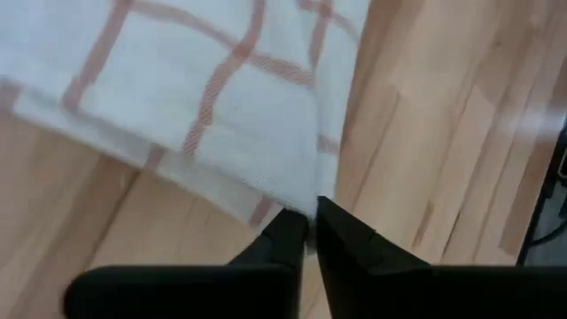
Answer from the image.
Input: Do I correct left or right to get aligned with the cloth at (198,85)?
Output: My answer: left.
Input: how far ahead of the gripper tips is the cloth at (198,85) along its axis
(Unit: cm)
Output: Still 3.9 centimetres.
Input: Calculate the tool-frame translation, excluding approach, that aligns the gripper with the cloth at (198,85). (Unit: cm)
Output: You'd move 5.1 centimetres left and 4.4 centimetres up.
